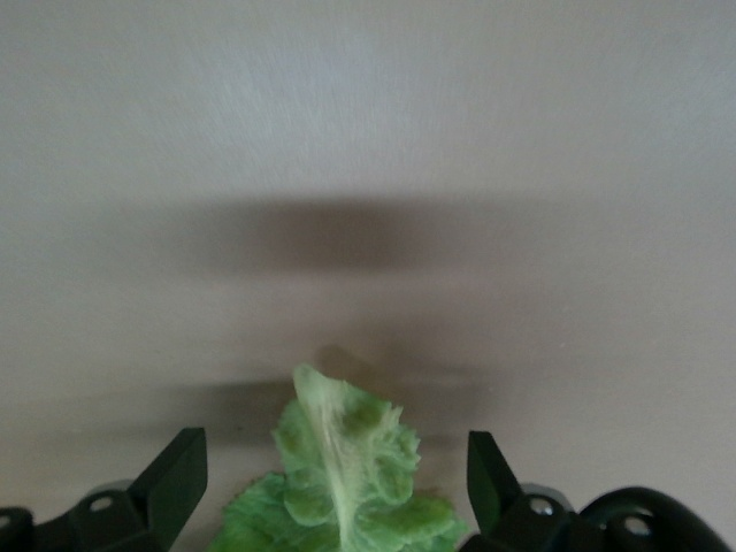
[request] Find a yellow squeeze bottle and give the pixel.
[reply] yellow squeeze bottle not found
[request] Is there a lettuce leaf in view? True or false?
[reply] true
